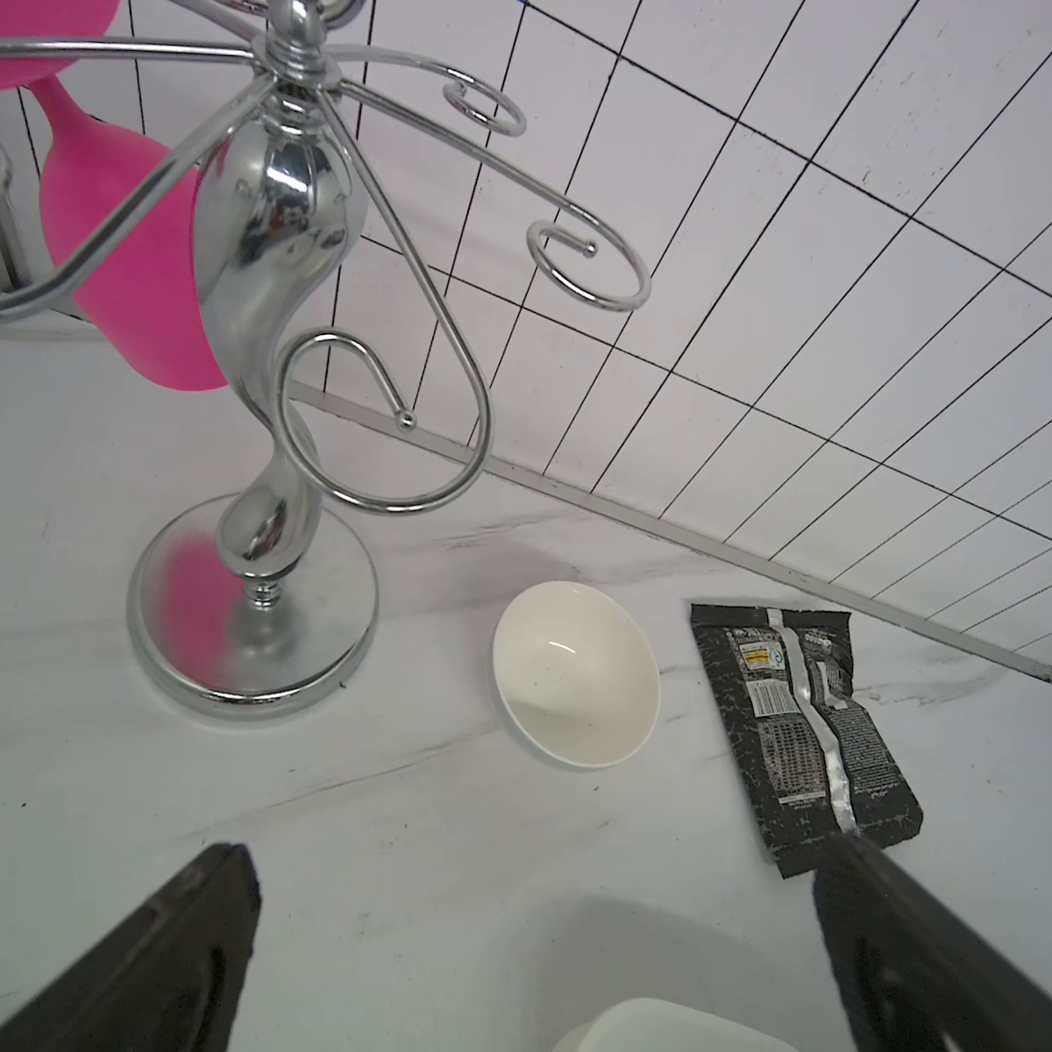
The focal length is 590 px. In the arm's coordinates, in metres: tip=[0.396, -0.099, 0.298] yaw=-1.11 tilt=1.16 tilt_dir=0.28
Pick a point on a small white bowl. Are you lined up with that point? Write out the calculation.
Small white bowl: pixel (574, 666)
Spot straight below the gripper: (309, 964)
Offset right in the picture ~ 0.152 m
Offset up in the picture ~ 0.171 m
Picture right, in the arm's axes = (cos(yaw), sin(yaw)) = (cos(-1.11), sin(-1.11)) = (0.445, -0.896)
Picture up, in the arm's axes = (-sin(yaw), cos(yaw)) = (0.896, 0.445)
Move = offset right * picture right + offset up * picture up = 0.152 * (0.445, -0.896) + 0.171 * (0.896, 0.445) = (0.221, -0.060) m
Target = tip + move = (0.396, -0.099) + (0.221, -0.060) = (0.617, -0.159) m
Distance to move = sqrt(0.221**2 + (-0.060)**2) = 0.229 m
Lined up (within 0.02 m)? 0.229 >= 0.02, so no
